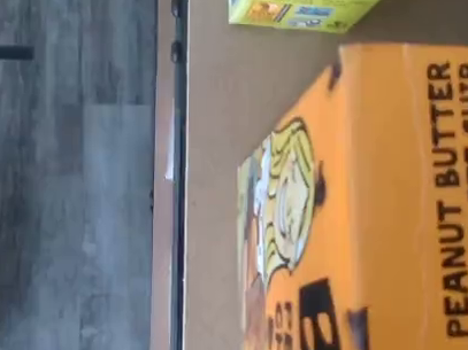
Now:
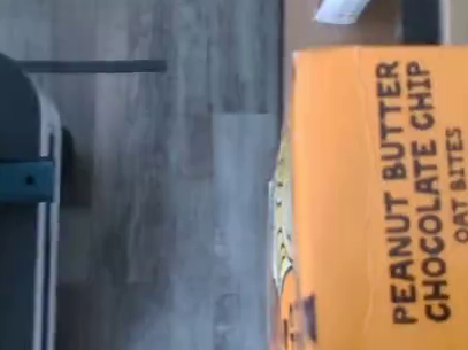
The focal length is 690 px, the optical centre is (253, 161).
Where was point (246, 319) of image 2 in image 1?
[116, 321]
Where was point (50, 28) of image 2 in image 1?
out of view
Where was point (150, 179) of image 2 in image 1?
[13, 174]
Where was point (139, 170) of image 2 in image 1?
[2, 164]
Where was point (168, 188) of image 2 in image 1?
[33, 184]
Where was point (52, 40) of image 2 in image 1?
out of view
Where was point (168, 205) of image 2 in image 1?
[33, 202]
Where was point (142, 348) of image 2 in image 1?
out of view
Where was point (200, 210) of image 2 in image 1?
[68, 207]
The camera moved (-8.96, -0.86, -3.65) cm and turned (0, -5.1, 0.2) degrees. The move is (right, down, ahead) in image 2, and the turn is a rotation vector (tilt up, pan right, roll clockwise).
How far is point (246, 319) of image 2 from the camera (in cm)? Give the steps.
Match in image 1: (116, 321)
Lens distortion: small
Corrected for the turn = (116, 321) rotated by (0, 5.1, -0.2) degrees = (179, 319)
Parallax in x = 179 − 246 = -67 px
Pixels from centre = 179 − 253 = -74 px
Depth = (focal length × move right − pixels from centre × move ahead) ÷ parallax = (690 × (-8.96) − (-74) × (-3.65)) ÷ (-67) = (-6182.4 − 270.1) ÷ (-67) = -6452.5 ÷ (-67) = 96.3 cm
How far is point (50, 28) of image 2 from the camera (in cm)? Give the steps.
Match in image 1: out of view, so can't triangulate
Depth by eye ≈ 104.1 cm
